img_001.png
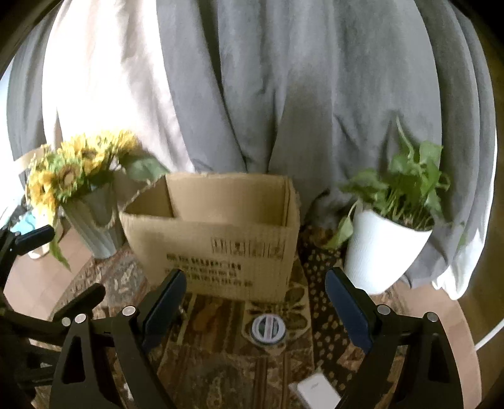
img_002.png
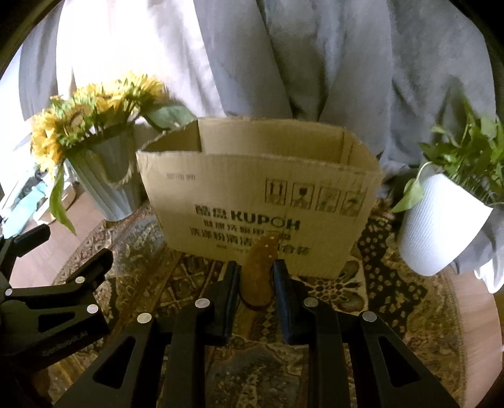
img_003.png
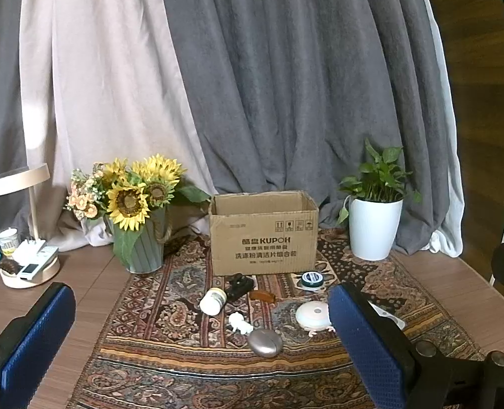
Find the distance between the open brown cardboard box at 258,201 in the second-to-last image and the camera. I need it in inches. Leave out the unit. 6.4
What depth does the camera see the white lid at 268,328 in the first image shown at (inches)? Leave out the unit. 9.0
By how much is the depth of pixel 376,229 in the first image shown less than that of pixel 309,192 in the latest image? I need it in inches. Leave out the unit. 22.4
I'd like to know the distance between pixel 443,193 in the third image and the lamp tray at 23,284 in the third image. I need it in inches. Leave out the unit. 41.7
